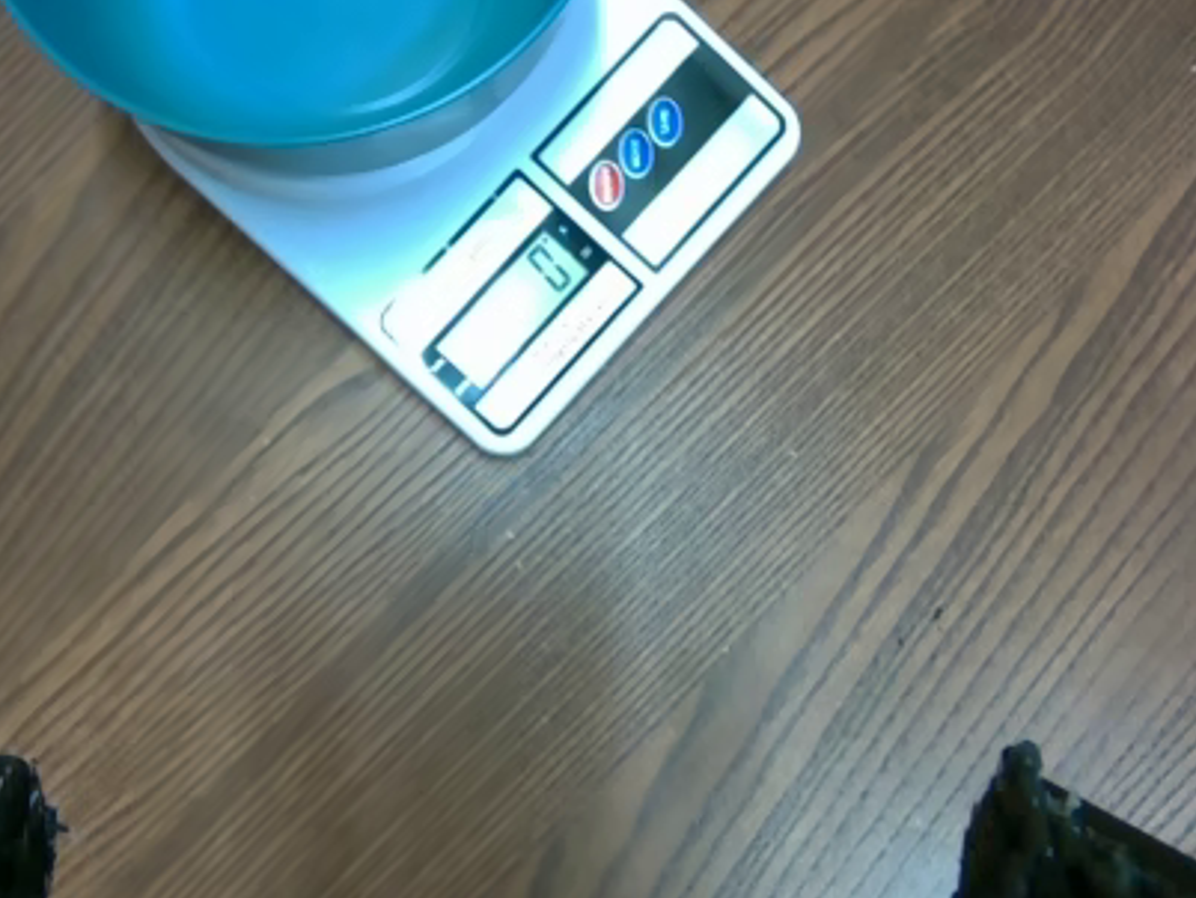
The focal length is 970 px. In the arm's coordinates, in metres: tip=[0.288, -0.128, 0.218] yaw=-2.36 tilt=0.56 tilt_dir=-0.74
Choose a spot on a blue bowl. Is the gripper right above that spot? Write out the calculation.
Blue bowl: at (269, 40)
Spot straight below the gripper: (533, 647)
Offset right in the image ≈ -0.086 m
Offset up in the image ≈ 0.189 m
Image right, in the arm's axes = (cos(yaw), sin(yaw)) = (cos(-2.36), sin(-2.36)) = (-0.710, -0.704)
Image up, in the arm's axes = (-sin(yaw), cos(yaw)) = (0.704, -0.710)
Move = offset right · image right + offset up · image up = -0.086 · (-0.710, -0.704) + 0.189 · (0.704, -0.710) = (0.194, -0.074) m
New position = tip + move = (0.288, -0.128) + (0.194, -0.074) = (0.482, -0.202) m
Length of the move = √(0.194² + (-0.074)²) = 0.208 m
Lined up (within 0.02 m)? 0.208 ≥ 0.02, so no
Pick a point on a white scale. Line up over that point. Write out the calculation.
White scale: at (495, 257)
Spot straight below the gripper: (533, 647)
Offset right in the image ≈ -0.015 m
Offset up in the image ≈ 0.124 m
Image right, in the arm's axes = (cos(yaw), sin(yaw)) = (cos(-2.36), sin(-2.36)) = (-0.710, -0.704)
Image up, in the arm's axes = (-sin(yaw), cos(yaw)) = (0.704, -0.710)
Move = offset right · image right + offset up · image up = -0.015 · (-0.710, -0.704) + 0.124 · (0.704, -0.710) = (0.098, -0.077) m
New position = tip + move = (0.288, -0.128) + (0.098, -0.077) = (0.386, -0.205) m
Length of the move = √(0.098² + (-0.077)²) = 0.125 m
Lined up before moving (within 0.02 m)? 0.125 ≥ 0.02, so no
